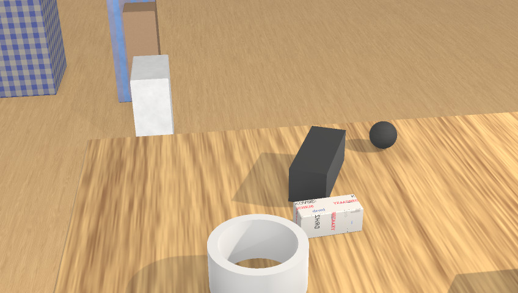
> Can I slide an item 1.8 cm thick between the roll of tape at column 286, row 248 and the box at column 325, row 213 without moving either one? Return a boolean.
true
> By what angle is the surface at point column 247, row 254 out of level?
90 deg
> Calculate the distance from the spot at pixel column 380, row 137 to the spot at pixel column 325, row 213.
20.3 cm
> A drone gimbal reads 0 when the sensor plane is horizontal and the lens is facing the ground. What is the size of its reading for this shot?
62 deg
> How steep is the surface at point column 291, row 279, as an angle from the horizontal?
90 deg
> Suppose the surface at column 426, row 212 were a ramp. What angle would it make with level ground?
0 deg
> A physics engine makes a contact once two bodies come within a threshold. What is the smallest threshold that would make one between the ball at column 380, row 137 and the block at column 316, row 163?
4.7 cm
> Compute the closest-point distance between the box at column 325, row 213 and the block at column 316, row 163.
2.4 cm
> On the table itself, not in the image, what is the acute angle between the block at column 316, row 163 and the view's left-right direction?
73 deg
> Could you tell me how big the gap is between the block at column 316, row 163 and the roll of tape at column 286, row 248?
10.0 cm
